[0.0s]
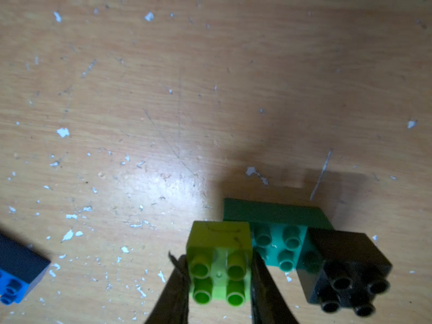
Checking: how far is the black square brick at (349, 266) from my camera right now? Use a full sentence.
The black square brick at (349, 266) has a depth from the camera of 8.4 cm.
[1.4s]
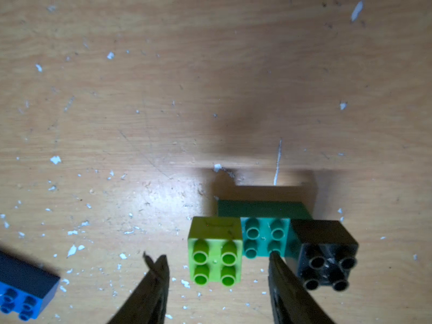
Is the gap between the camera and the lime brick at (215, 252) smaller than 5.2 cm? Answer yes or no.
no
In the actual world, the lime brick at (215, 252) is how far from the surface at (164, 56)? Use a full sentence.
The straight-line distance between the lime brick at (215, 252) and the surface at (164, 56) is 10.6 cm.
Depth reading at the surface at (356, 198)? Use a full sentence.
Along the camera's viewing axis, the surface at (356, 198) is 13.1 cm out.
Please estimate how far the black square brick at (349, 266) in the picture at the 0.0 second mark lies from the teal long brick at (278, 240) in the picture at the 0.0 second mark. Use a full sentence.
The 3D distance between the black square brick at (349, 266) in the picture at the 0.0 second mark and the teal long brick at (278, 240) in the picture at the 0.0 second mark comes to 3.3 cm.
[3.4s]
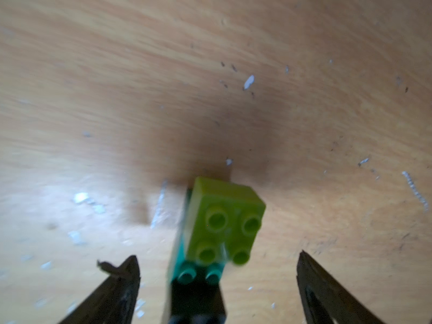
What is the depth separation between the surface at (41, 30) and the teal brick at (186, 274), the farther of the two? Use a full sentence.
The depth of the teal brick at (186, 274) minus the depth of the surface at (41, 30) comes out to 2.9 cm.
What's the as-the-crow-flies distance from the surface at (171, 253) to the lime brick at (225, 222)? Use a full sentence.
The distance from the surface at (171, 253) to the lime brick at (225, 222) is 6.6 cm.
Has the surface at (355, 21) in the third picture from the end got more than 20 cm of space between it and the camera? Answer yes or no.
no
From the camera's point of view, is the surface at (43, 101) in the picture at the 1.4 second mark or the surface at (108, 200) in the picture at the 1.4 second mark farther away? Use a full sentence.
For the surface at (108, 200) in the picture at the 1.4 second mark versus the surface at (43, 101) in the picture at the 1.4 second mark, the deeper object is the surface at (108, 200) in the picture at the 1.4 second mark.
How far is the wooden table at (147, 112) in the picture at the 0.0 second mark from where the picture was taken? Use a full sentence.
The distance from the camera to the wooden table at (147, 112) in the picture at the 0.0 second mark is 10.1 cm.
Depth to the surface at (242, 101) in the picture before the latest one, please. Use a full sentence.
In camera coordinates, the surface at (242, 101) in the picture before the latest one has a depth of 11.1 cm.
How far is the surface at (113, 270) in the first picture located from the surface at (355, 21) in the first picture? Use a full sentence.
The Euclidean distance from the surface at (113, 270) in the first picture to the surface at (355, 21) in the first picture measures 21.8 cm.
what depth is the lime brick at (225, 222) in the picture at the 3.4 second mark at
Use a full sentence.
Relative to the camera, the lime brick at (225, 222) in the picture at the 3.4 second mark sits at a depth of 7.4 cm.
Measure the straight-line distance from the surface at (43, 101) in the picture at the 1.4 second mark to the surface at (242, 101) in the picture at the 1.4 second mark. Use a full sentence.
Taking depth into account, the surface at (43, 101) in the picture at the 1.4 second mark and the surface at (242, 101) in the picture at the 1.4 second mark are 12.8 cm apart.
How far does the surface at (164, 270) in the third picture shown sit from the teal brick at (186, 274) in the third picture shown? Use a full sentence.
The direct distance between the teal brick at (186, 274) in the third picture shown and the surface at (164, 270) in the third picture shown works out to 3.0 cm.
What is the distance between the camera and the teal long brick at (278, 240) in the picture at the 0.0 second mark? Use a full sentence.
The camera sees the teal long brick at (278, 240) in the picture at the 0.0 second mark at a depth of 10.4 cm.
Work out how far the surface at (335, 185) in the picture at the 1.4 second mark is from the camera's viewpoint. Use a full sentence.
From where the picture was taken, the surface at (335, 185) in the picture at the 1.4 second mark is about 12.8 cm away.
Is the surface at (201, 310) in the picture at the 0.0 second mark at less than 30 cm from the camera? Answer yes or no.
yes
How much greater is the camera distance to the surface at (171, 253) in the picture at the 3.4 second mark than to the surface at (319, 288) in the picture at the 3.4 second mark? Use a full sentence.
Relative to the camera, the surface at (171, 253) in the picture at the 3.4 second mark is deeper than the surface at (319, 288) in the picture at the 3.4 second mark by 4.4 cm.
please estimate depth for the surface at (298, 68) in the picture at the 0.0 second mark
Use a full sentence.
From the lens, the surface at (298, 68) in the picture at the 0.0 second mark is about 8.9 cm away.
